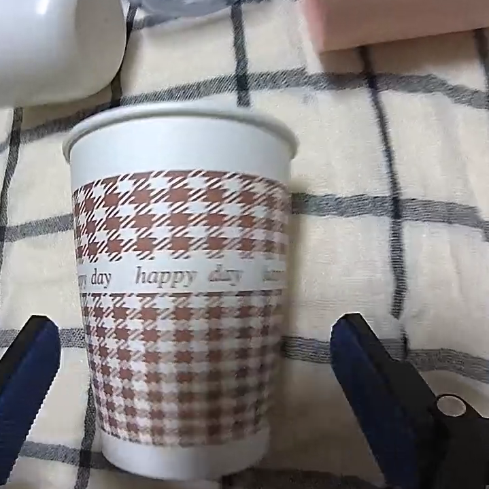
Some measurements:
If a cover slid in from the right edge of the image, would the paper cup near <182, 287> be hidden before or after the white cup near <39, 42>?
=> before
Suppose each object is pasted where the other one was. Is the paper cup near <182, 287> now to the right or left of the white cup near <39, 42>?
=> left
If the gripper always grabs whichever remaining object is closest to the camera, would it grab the white cup near <39, 42> later than the paper cup near <182, 287>?
=> yes
